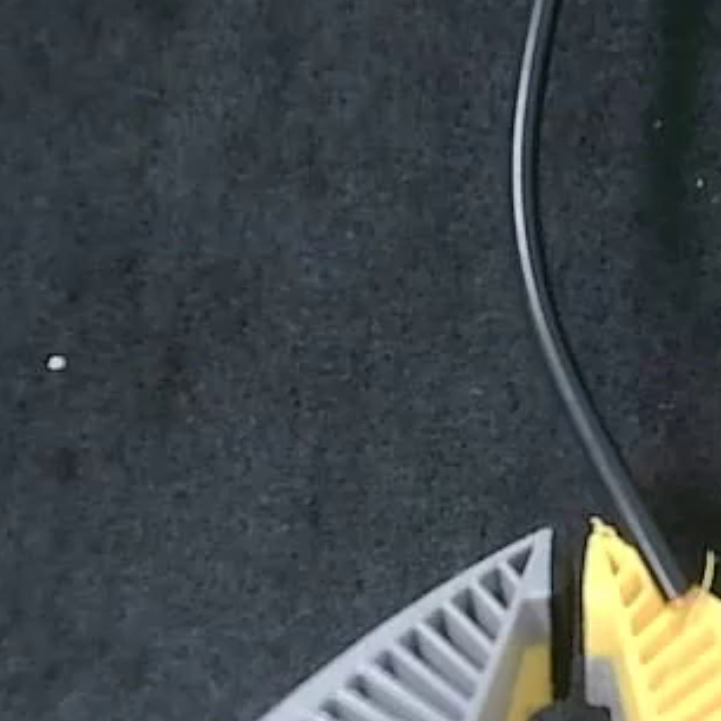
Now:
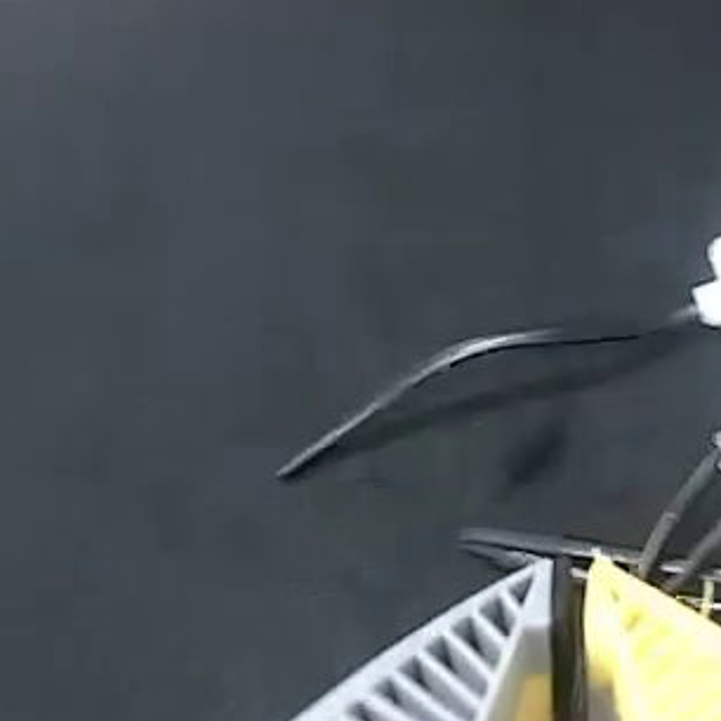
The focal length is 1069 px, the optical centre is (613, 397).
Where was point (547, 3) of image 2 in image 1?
out of view
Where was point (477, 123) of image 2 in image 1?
out of view
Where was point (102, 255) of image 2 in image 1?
out of view
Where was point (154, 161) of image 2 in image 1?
out of view
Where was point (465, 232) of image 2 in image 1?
out of view
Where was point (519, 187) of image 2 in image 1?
out of view
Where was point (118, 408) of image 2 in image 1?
out of view
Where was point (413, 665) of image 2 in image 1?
on the gripper
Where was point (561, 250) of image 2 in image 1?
out of view
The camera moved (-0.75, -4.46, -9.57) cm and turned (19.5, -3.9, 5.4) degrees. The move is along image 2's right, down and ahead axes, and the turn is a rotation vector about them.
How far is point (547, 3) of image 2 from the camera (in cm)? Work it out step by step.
In image 1: out of view, so can't triangulate
Depth ≈ 32.4 cm
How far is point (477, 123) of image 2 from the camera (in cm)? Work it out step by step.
In image 1: out of view, so can't triangulate
Depth ≈ 31.1 cm
